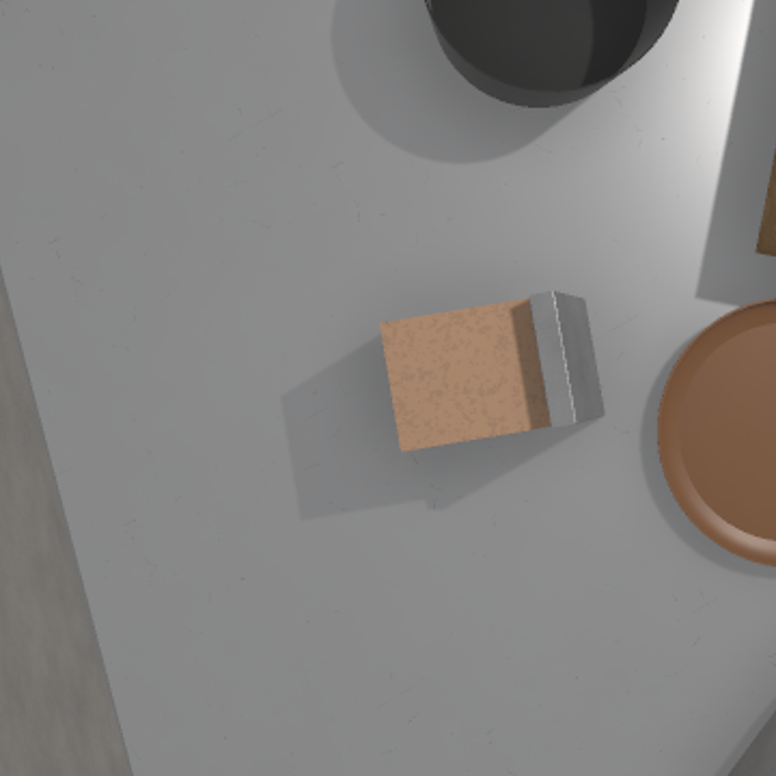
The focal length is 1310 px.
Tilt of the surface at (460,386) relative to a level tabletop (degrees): 0
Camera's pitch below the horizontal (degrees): 88
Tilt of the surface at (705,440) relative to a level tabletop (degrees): 0
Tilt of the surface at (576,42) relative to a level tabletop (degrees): 0
